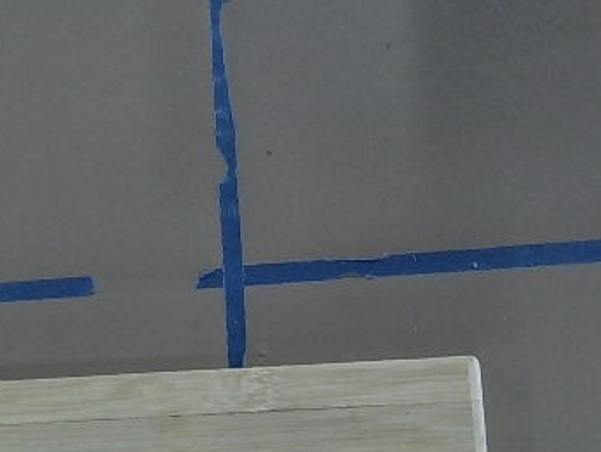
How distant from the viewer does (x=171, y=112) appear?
397mm

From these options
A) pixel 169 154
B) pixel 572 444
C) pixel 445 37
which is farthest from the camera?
pixel 169 154

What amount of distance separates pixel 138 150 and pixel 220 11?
7.9 centimetres

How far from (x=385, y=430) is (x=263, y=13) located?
0.20m

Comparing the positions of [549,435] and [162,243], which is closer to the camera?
[549,435]

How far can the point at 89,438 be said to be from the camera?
0.38m

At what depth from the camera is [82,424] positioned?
0.38 meters

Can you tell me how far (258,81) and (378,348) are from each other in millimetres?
139

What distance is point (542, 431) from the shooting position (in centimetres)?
34.9

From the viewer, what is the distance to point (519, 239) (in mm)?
357

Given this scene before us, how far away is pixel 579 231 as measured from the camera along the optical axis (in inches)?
13.86

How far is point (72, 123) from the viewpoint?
40.9 centimetres

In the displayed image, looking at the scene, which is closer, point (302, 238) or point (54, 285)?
point (302, 238)

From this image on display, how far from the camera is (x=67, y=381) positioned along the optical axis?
1.257 feet

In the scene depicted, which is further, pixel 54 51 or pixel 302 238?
pixel 54 51

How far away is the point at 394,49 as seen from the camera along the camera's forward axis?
37.6 cm

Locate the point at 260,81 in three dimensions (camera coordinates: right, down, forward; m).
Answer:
(-0.019, -0.069, 0.389)

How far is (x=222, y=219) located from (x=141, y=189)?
0.144ft

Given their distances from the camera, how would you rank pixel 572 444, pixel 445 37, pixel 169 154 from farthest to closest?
pixel 169 154, pixel 445 37, pixel 572 444

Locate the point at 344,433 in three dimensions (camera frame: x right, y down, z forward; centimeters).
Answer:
(1.9, 9.1, 35.1)

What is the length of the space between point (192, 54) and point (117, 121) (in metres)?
0.05

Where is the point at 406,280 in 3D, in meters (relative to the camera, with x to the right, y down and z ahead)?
(0.049, 0.025, 0.366)

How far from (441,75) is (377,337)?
123 mm
